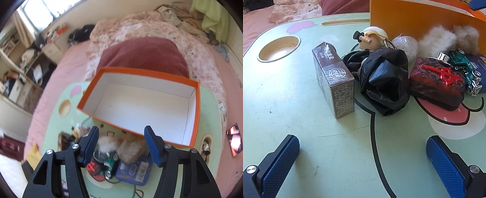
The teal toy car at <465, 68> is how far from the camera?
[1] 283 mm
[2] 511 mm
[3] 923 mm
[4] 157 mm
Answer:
[4]
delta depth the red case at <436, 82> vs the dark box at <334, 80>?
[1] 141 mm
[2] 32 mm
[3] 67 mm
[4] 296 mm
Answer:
[2]
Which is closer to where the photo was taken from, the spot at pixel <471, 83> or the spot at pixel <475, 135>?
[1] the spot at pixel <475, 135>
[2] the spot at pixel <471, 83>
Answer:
[1]
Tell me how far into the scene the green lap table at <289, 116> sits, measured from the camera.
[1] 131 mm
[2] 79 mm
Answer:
[1]
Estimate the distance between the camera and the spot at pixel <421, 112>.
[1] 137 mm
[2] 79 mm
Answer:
[1]
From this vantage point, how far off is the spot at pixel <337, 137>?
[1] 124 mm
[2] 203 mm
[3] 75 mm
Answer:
[1]
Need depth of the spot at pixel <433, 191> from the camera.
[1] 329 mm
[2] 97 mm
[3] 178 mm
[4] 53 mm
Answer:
[2]
